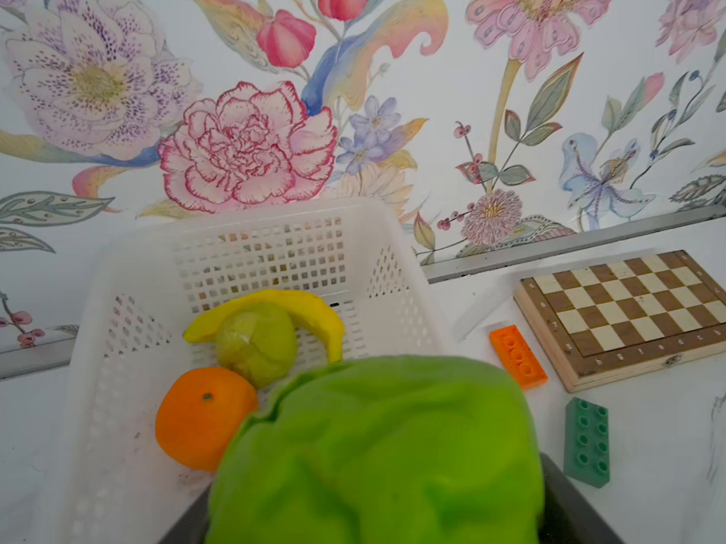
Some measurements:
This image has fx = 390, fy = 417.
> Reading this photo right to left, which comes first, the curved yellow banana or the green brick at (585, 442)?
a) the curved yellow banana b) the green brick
b) the green brick
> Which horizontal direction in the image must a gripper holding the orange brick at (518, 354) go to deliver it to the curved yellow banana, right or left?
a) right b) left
b) left
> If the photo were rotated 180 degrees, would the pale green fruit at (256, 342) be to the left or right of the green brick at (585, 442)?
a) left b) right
b) right
